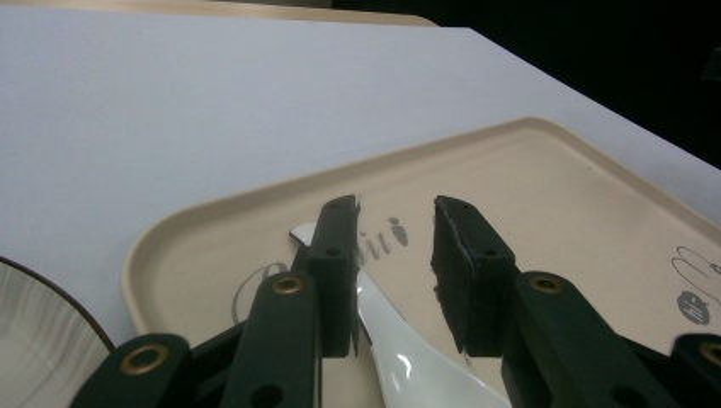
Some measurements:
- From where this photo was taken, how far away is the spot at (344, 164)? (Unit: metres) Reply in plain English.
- The camera sees the spot at (344, 164) at a depth of 0.213 metres.
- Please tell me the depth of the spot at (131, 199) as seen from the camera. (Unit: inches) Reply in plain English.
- Looking through the camera, the spot at (131, 199) is about 6.5 inches away.
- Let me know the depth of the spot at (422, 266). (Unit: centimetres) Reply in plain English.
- Seen from the camera, the spot at (422, 266) lies at a depth of 18.6 centimetres.
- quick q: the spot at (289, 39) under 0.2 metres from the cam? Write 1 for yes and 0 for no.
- 0
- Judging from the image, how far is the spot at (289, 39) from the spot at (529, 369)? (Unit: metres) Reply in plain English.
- Taking depth into account, the spot at (289, 39) and the spot at (529, 369) are 0.350 metres apart.
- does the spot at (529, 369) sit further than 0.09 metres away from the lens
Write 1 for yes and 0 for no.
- 0
